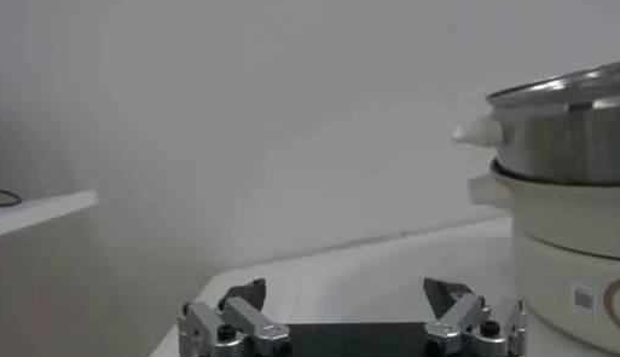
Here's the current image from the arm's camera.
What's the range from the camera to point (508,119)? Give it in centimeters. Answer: ~34.0 centimeters
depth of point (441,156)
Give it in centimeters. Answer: ~66.3 centimeters
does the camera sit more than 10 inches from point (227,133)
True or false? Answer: True
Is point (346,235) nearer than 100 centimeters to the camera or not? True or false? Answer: True
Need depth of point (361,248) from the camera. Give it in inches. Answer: ~26.8 inches
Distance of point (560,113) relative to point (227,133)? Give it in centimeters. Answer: ~53.2 centimeters
